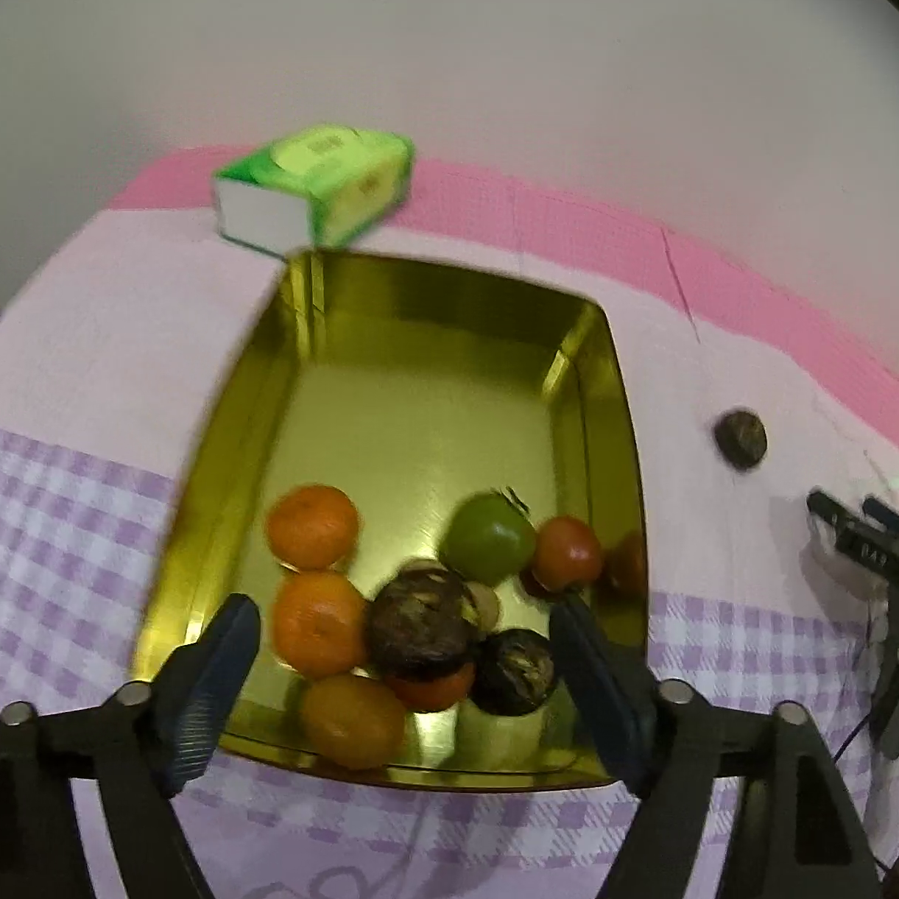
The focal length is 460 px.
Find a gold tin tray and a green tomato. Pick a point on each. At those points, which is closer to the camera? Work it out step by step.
Gold tin tray: at (413, 386), depth ≈ 24.0 cm
Green tomato: at (487, 545), depth ≈ 17.4 cm
Comparison: 17.4 < 24.0
Closer: green tomato
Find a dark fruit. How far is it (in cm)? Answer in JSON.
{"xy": [515, 679], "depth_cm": 15.7}
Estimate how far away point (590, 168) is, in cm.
34.7
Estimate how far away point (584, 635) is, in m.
0.087
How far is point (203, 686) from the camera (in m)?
0.073
